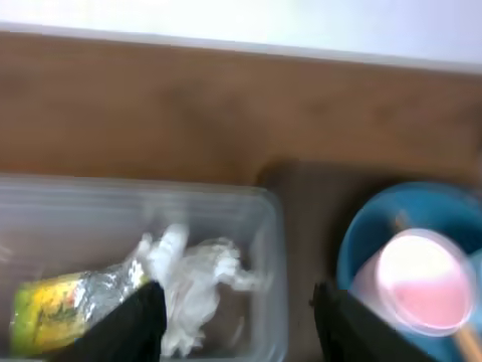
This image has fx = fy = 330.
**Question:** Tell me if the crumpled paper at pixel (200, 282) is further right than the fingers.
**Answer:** no

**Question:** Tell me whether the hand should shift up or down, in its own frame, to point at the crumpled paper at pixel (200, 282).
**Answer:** down

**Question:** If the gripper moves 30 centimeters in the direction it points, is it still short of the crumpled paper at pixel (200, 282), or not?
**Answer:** no

